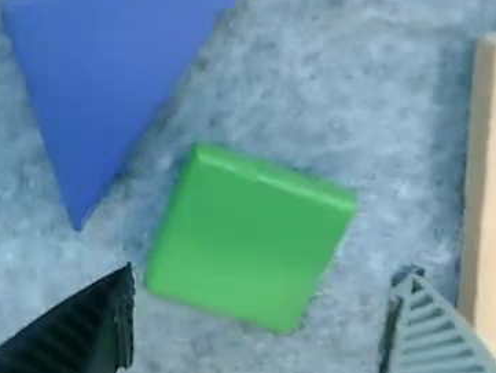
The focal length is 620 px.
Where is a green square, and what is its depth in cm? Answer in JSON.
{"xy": [250, 238], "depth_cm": 12.8}
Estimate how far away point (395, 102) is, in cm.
12.5
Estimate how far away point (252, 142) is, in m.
0.13
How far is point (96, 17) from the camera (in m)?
0.11
